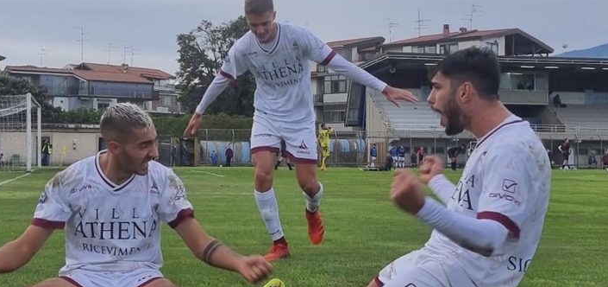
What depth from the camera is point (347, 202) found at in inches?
695

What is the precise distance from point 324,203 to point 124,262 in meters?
12.7

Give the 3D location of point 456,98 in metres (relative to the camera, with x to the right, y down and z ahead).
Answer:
(0.72, -0.21, 3.86)

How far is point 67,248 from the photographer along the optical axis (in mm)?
4749

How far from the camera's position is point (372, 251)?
895 cm

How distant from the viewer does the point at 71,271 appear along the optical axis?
4636mm

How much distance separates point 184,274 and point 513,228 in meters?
4.23

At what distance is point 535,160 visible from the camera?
3.63 m

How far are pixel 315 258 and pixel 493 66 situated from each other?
470cm

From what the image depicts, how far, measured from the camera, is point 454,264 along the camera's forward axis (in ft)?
12.9

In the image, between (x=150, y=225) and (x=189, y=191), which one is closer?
(x=150, y=225)

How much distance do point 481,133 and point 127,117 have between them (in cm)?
195

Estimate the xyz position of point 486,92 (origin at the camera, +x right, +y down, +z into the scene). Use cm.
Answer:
(86, -24, 385)

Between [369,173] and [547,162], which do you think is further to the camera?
[369,173]

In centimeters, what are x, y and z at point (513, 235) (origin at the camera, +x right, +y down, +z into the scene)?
(90, 40, 352)

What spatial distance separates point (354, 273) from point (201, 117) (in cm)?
263

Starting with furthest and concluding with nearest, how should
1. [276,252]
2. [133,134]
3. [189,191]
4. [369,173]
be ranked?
[369,173]
[189,191]
[276,252]
[133,134]

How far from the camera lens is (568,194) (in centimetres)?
2219

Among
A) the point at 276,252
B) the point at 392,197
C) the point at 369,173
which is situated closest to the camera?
the point at 392,197

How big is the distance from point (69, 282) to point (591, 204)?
16.0m

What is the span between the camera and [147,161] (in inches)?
181

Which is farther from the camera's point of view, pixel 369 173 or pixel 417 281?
pixel 369 173

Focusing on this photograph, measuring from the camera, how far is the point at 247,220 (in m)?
13.0
